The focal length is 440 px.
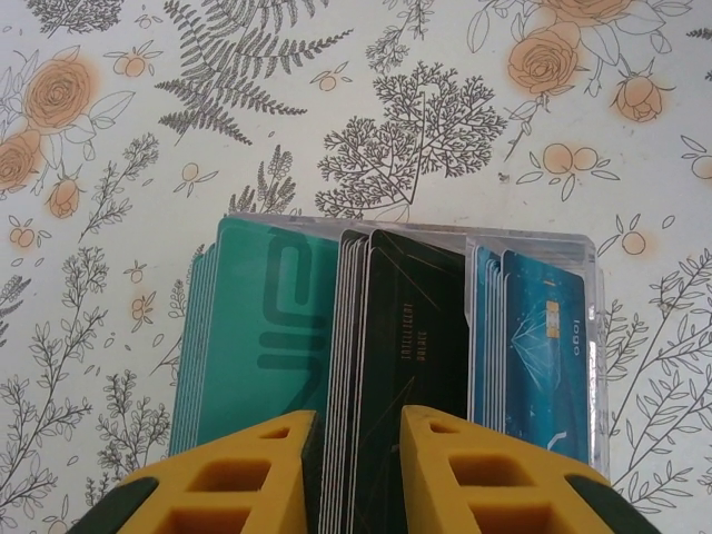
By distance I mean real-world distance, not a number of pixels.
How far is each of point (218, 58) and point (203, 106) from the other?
0.083 ft

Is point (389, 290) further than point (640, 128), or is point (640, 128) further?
point (640, 128)

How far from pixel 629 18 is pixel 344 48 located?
4.63 inches

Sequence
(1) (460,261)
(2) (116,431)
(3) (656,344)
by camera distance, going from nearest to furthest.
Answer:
(1) (460,261)
(3) (656,344)
(2) (116,431)

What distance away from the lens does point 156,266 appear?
0.632 feet

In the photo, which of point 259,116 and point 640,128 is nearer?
point 640,128

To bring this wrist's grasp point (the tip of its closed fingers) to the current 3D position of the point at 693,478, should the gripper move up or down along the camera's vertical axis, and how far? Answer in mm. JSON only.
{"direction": "down", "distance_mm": 35}

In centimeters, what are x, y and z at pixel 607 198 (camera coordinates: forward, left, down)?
(16.5, -9.7, -2.6)

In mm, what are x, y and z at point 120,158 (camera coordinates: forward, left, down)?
(206, 109, -52)

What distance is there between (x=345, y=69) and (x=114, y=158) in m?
0.117

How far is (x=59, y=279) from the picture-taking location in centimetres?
20.0

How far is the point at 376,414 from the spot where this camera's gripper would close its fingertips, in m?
0.014

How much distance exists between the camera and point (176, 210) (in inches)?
7.71

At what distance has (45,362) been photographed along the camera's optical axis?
7.62 inches

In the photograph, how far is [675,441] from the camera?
0.481 feet

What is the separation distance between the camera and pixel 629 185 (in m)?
0.164

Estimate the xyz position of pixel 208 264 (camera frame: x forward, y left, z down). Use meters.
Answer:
(0.112, 0.036, -0.001)

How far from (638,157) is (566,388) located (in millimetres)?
101

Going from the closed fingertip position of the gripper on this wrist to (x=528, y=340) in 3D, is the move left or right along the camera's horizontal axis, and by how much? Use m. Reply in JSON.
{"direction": "right", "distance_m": 0.046}

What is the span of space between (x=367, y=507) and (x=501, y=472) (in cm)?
4.4

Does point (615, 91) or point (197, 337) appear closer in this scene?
point (197, 337)

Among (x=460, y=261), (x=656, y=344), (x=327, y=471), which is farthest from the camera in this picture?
(x=656, y=344)

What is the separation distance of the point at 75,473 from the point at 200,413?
12.3 cm

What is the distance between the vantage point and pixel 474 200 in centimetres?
17.4

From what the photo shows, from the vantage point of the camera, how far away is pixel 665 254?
15.8 cm

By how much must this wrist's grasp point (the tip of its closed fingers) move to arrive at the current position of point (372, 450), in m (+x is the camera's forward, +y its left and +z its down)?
(0.012, -0.003, 0.009)

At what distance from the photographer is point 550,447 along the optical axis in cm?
11.6
